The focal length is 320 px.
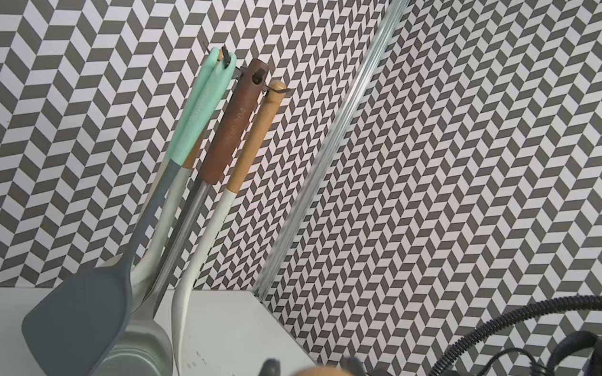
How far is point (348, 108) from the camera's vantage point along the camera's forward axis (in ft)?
2.90

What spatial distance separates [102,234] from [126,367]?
0.31 meters

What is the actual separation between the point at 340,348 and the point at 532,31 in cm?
76.7

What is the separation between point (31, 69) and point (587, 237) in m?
0.88

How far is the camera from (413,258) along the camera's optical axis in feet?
2.33

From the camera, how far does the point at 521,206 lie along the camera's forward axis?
24.26 inches

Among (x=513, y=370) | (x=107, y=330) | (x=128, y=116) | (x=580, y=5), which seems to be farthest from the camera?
(x=580, y=5)

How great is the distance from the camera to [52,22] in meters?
0.40

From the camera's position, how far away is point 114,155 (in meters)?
0.52

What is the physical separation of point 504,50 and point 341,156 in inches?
16.56

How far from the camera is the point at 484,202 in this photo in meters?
0.65

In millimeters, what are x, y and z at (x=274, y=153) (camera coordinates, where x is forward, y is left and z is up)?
(777, 62, 79)

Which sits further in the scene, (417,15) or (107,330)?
(417,15)

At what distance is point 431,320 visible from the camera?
66.1cm

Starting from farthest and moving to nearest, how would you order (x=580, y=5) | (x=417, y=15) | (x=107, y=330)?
1. (x=417, y=15)
2. (x=580, y=5)
3. (x=107, y=330)

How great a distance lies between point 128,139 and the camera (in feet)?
1.72

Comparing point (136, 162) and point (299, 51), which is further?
point (299, 51)

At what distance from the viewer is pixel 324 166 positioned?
892mm

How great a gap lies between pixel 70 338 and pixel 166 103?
0.37 m

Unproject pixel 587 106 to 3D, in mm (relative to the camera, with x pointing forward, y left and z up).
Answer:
(595, -519, 142)

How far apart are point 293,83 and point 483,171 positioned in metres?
0.44

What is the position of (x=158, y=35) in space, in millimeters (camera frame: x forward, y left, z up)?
(494, 224, 225)

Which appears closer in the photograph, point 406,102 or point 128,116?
point 128,116
